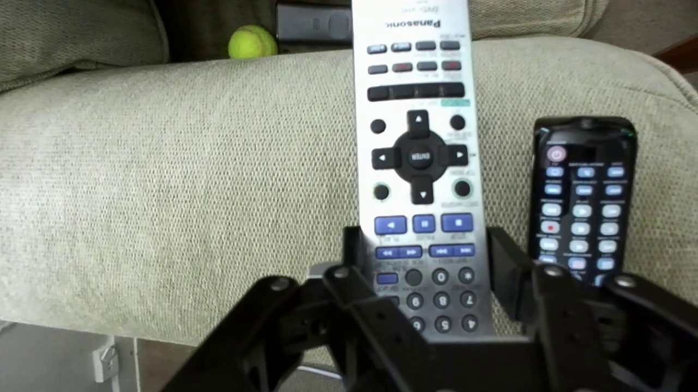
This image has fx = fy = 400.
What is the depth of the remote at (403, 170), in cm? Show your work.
Actual size: about 5.2 cm
Opposite edges: (358, 174), (480, 164)
Size in the image = sqrt((480 - 358)^2 + (174 - 164)^2) = 122 px
Distance from the camera = focal length * actual size / size in the image = 400 * 5.2 / 122 = 17.0 cm
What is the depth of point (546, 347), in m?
0.087
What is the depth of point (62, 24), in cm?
40.0
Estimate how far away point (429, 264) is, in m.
0.164
